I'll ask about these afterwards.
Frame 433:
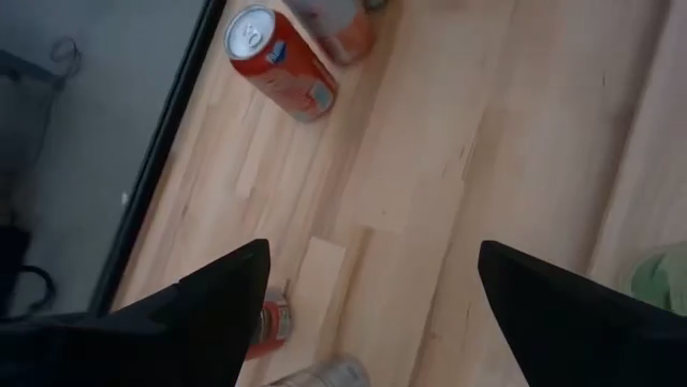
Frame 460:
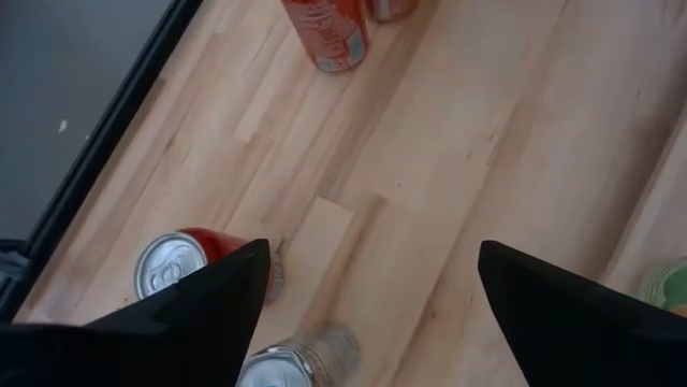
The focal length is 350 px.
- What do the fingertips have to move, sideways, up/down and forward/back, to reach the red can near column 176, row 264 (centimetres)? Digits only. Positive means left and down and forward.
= (+12, +6, +9)
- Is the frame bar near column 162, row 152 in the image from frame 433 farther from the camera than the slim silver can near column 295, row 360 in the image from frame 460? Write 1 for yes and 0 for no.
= 1
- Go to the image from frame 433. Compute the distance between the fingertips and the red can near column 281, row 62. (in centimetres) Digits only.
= 24
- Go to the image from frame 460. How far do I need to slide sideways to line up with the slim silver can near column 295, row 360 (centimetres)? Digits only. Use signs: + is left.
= +4
